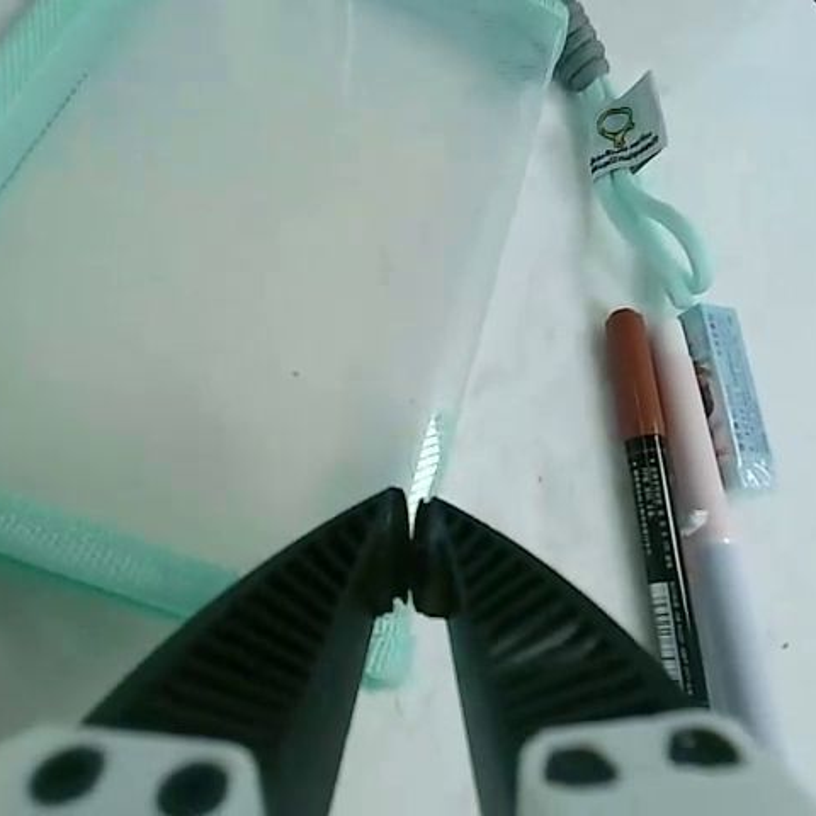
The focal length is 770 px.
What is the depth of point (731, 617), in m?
0.218
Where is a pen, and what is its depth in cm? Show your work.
Position in the image: (728, 624)
Endpoints: (684, 544), (732, 535)
Span in pixels = √((732 − 684)² + (544 − 535)²) = 49 px
True span ≈ 1.5 cm
Distance from the camera = focal length × true span ÷ span in pixels = 770 × 1.5 ÷ 49 = 23.6 cm
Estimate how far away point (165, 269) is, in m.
0.195
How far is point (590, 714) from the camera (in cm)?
8.4
